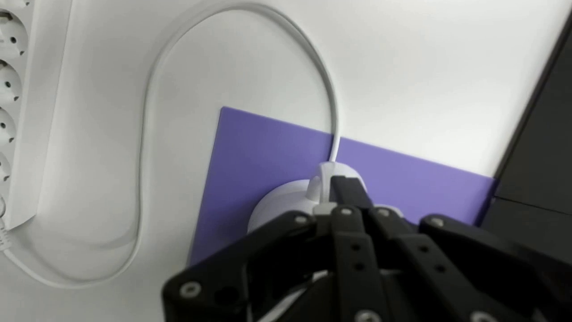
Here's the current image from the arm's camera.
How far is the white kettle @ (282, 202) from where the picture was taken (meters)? 0.32
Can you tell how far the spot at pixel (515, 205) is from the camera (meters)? 0.34
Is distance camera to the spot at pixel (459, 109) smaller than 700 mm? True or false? True.
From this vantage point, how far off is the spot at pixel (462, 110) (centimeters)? 32
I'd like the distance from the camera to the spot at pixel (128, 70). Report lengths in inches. 13
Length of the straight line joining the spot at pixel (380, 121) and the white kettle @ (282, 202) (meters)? 0.13
